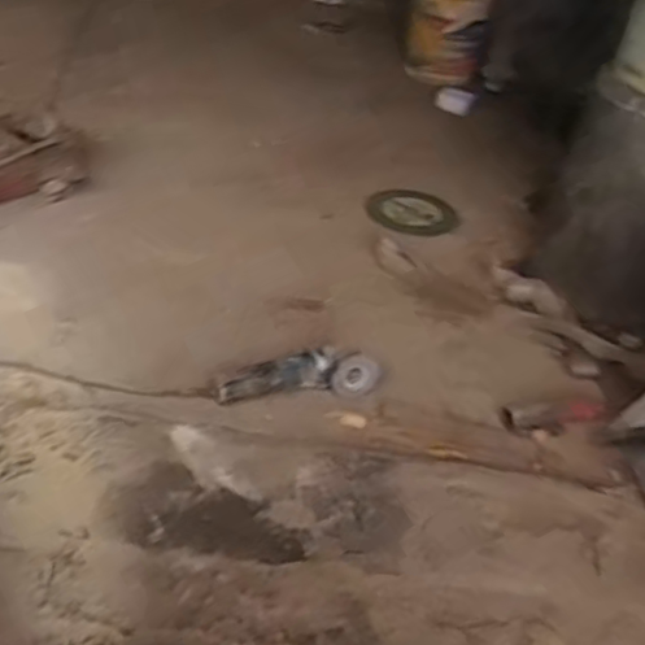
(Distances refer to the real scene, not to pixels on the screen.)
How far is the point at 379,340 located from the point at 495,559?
0.458 m

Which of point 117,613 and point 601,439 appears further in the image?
point 601,439

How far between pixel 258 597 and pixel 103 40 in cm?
179.8

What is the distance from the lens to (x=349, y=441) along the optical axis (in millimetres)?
1396

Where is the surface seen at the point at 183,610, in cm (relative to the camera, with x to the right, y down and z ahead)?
(-18.1, 37.0, 108.9)

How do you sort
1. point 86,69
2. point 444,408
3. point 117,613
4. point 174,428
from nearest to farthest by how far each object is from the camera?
1. point 117,613
2. point 174,428
3. point 444,408
4. point 86,69

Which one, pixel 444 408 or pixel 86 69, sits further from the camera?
pixel 86 69

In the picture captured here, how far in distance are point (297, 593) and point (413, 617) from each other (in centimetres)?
15.6

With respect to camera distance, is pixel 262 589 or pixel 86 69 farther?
pixel 86 69

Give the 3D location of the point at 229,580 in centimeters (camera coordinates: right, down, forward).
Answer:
(-12.7, 34.5, 113.0)

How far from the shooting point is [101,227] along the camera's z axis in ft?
5.812

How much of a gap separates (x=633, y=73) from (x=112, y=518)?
1207 millimetres

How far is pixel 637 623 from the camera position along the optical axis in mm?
1202

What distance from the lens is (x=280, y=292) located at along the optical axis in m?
1.819

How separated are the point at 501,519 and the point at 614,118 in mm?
777

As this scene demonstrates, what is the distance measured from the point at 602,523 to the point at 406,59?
6.253 ft

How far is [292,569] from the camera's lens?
116.4 centimetres

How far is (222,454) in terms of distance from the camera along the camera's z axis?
51.54 inches

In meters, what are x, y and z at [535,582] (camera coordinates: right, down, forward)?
(0.301, 0.365, 1.214)

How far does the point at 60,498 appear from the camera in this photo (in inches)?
47.40

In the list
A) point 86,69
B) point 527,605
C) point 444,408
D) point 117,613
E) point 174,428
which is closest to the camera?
point 117,613

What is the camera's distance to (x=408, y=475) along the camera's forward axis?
4.282 feet

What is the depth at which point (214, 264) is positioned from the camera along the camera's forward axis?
71.72 inches
